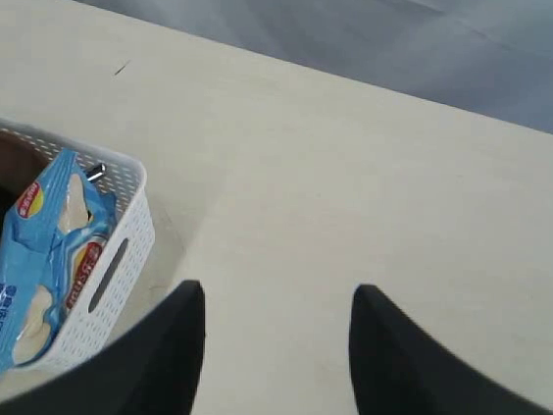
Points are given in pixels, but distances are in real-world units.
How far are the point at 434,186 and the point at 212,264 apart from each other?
0.207 m

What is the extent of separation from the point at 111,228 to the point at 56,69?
10.29 inches

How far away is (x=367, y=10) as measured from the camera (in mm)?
749

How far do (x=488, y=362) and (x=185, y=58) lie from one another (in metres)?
0.391

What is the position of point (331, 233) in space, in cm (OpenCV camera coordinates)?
(4.7, 2.1, 40.9)

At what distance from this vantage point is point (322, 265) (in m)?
0.396

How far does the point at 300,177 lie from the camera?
434 mm

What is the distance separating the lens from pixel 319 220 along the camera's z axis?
415 millimetres

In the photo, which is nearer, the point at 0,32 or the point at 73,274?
the point at 73,274

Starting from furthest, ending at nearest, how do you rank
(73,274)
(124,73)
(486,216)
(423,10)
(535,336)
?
(423,10), (124,73), (486,216), (535,336), (73,274)

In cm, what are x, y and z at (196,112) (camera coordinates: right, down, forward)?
(-7.8, -9.3, 46.7)

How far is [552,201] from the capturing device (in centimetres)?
42.8

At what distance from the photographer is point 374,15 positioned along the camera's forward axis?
2.464ft

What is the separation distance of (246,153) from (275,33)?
1.604ft

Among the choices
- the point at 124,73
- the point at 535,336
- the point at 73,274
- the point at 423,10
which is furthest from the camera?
the point at 423,10

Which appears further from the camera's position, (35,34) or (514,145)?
(35,34)

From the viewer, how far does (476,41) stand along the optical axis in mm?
722

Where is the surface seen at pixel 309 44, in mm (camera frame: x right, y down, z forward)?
(58, -287, 849)

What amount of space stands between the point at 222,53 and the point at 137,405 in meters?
0.475

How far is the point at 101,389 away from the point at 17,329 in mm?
211

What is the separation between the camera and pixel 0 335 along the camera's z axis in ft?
0.803

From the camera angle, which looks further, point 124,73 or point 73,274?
point 124,73

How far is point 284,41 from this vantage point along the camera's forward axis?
0.865m
